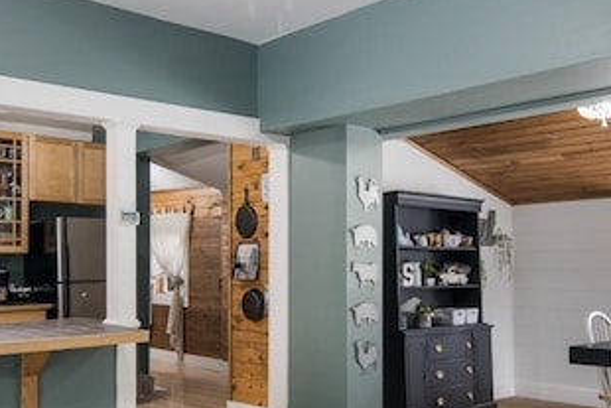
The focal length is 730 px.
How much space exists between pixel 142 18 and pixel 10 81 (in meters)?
0.88

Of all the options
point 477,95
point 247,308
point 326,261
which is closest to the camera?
point 477,95

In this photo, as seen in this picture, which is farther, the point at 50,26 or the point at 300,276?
the point at 300,276

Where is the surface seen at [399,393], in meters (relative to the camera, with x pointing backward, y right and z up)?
(-5.09, 0.67, -1.35)

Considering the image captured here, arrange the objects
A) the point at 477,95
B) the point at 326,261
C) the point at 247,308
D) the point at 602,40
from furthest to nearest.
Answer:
1. the point at 247,308
2. the point at 326,261
3. the point at 477,95
4. the point at 602,40

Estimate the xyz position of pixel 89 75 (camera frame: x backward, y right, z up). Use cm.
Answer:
(-392, -115, 67)

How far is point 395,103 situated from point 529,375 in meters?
3.71

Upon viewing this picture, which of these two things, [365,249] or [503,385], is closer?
[365,249]

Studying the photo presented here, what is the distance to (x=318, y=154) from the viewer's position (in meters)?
4.69

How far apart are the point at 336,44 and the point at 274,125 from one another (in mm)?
678

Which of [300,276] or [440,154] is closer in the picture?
[300,276]

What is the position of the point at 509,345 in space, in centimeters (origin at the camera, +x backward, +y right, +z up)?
(-659, 187, -131)

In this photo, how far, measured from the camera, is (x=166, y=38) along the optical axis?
4.28 meters

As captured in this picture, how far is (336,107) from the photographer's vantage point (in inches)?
167

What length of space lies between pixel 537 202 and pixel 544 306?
937mm

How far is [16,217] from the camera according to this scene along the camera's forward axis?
571cm

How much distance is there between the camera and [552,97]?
12.5 feet

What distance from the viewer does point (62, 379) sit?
3.75 m

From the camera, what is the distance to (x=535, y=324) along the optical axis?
21.4 ft

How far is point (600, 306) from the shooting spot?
20.1 ft

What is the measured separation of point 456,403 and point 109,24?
11.9 ft

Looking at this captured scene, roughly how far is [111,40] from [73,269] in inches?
85.8
